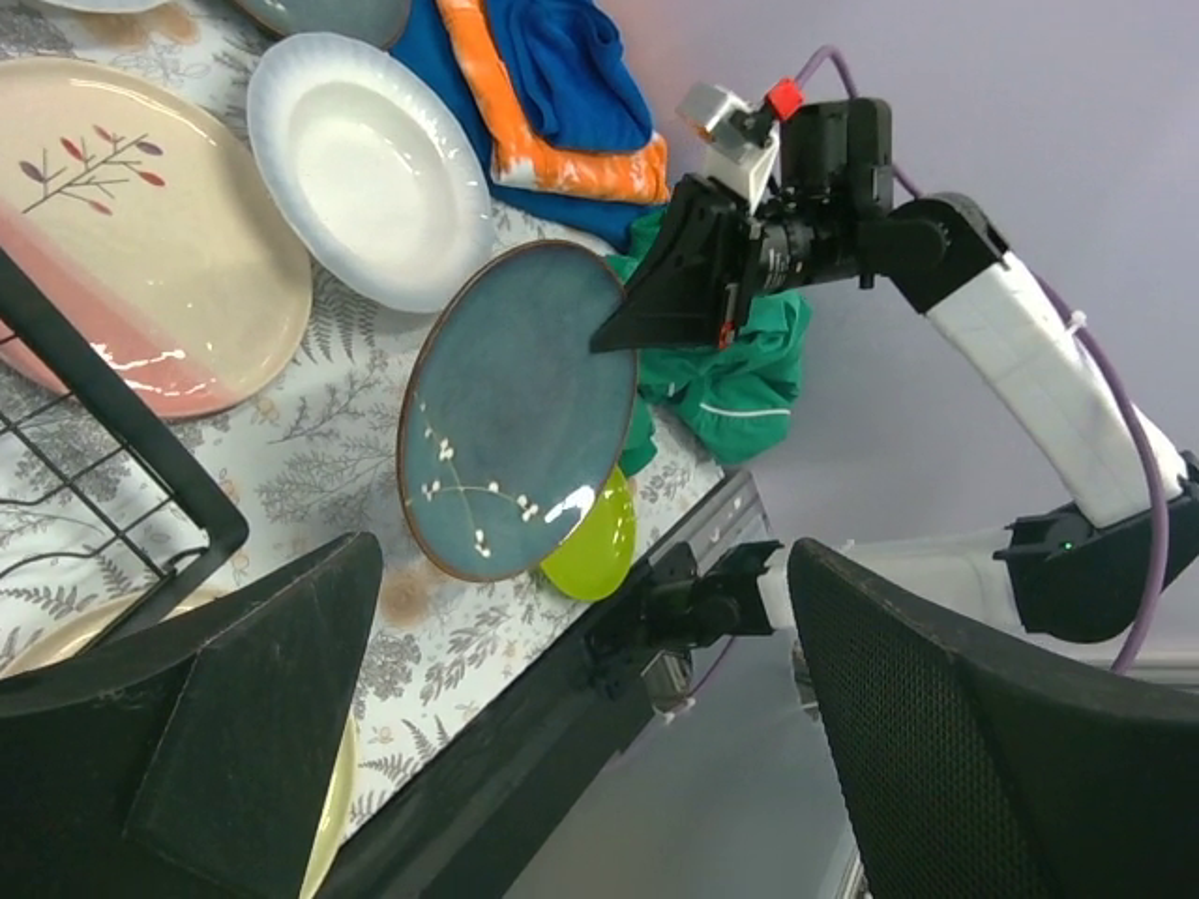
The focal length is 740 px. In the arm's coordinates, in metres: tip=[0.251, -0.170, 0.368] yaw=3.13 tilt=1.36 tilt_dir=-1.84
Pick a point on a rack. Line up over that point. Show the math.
Rack: pixel (98, 478)
Spot straight below the gripper: (48, 650)
Error right in the picture ~ 0.003 m
Error up in the picture ~ 0.090 m
Picture right, in the arm's axes = (cos(yaw), sin(yaw)) = (cos(3.13), sin(3.13)) = (-1.000, 0.012)
Picture up, in the arm's axes = (-sin(yaw), cos(yaw)) = (-0.012, -1.000)
Move = error right * picture right + error up * picture up = 0.003 * (-1.000, 0.012) + 0.090 * (-0.012, -1.000) = (-0.004, -0.090) m
Goal = tip + move = (0.251, -0.170) + (-0.004, -0.090) = (0.247, -0.260) m
Length of the move = sqrt((-0.004)**2 + (-0.090)**2) = 0.090 m
Lined up before the move (within 0.02 m)? 0.090 >= 0.02, so no
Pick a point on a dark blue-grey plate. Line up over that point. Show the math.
Dark blue-grey plate: pixel (514, 416)
Spot straight below the gripper: (48, 650)
Error right in the picture ~ 0.191 m
Error up in the picture ~ 0.155 m
Picture right, in the arm's axes = (cos(yaw), sin(yaw)) = (cos(3.13), sin(3.13)) = (-1.000, 0.012)
Picture up, in the arm's axes = (-sin(yaw), cos(yaw)) = (-0.012, -1.000)
Move = error right * picture right + error up * picture up = 0.191 * (-1.000, 0.012) + 0.155 * (-0.012, -1.000) = (-0.193, -0.153) m
Goal = tip + move = (0.251, -0.170) + (-0.193, -0.153) = (0.058, -0.323) m
Length of the move = sqrt((-0.193)**2 + (-0.153)**2) = 0.246 m
Lined up before the move (within 0.02 m)? 0.246 >= 0.02, so no
